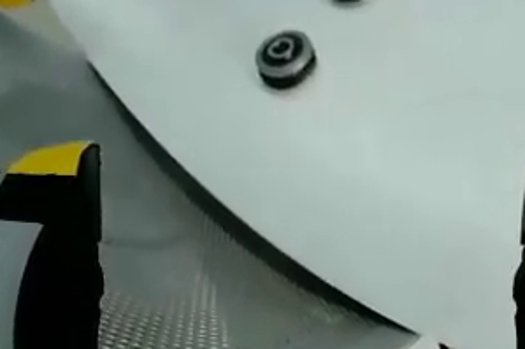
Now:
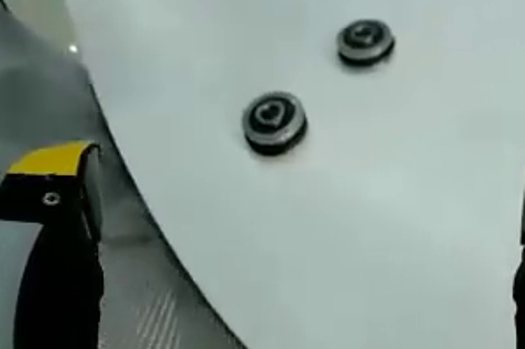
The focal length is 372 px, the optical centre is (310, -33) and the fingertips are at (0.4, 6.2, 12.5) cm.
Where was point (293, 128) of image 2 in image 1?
[303, 60]
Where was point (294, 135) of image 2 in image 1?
[304, 67]
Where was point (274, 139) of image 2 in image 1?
[287, 71]
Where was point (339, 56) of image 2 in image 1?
out of view
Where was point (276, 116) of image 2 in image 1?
[286, 51]
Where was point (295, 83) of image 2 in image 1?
[299, 21]
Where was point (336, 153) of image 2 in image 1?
[343, 84]
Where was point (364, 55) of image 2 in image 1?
out of view
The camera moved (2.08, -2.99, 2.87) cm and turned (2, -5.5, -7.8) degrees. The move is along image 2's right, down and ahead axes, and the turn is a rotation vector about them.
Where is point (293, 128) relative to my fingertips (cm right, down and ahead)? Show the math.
Match in image 1: (303, 60)
Lens distortion: too large to triangulate
Estimated depth ≈ 21.2 cm
Right of the camera ≈ -1.0 cm
Down from the camera ≈ 9.8 cm
From the fingertips = (right, down, depth) - fingertips = (-1.0, 9.8, 21.2) - (0.4, 6.2, 12.5) = (-1.4, 3.6, 8.7) cm
Between the fingers? no
